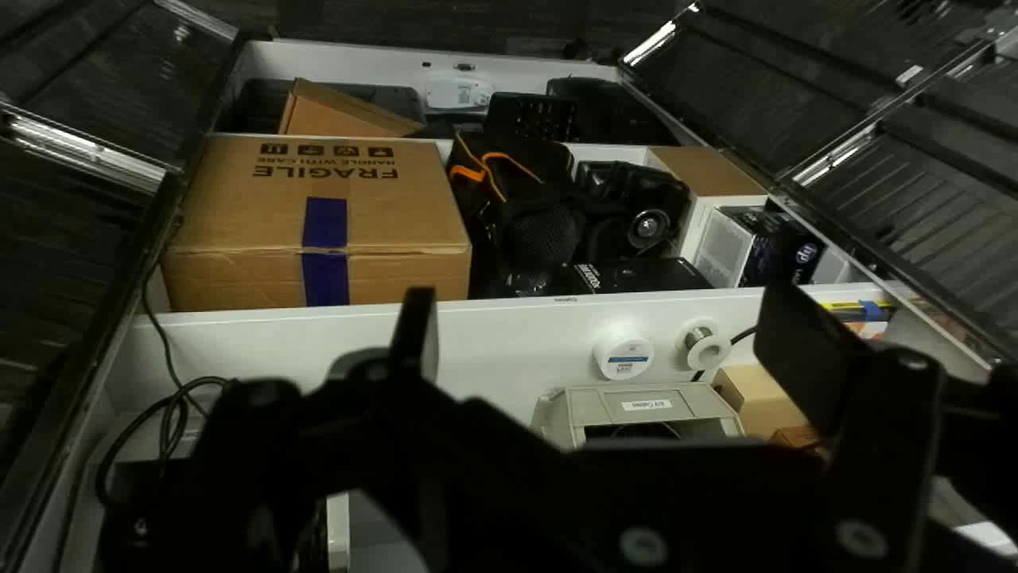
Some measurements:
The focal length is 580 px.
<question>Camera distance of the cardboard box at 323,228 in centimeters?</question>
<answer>67.2 cm</answer>
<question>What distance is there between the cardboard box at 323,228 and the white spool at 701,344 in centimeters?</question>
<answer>46.3 cm</answer>
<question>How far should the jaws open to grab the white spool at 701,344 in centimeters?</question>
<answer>5.4 cm</answer>
